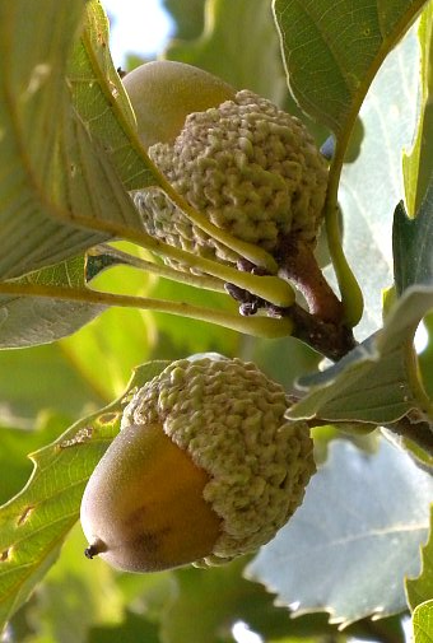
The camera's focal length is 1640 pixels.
Looking at this photo, is the brown stem at (308, 279) or the sunlit leaf at (378, 178) farther from where the picture was taken? Answer: the sunlit leaf
camera to the brown acorn nut at (196, 470) distance pls
(Unit: centimetres) Answer: 18.6 centimetres
How broad is the brown acorn nut at (196, 470), in centimetres? Answer: 2.2 centimetres
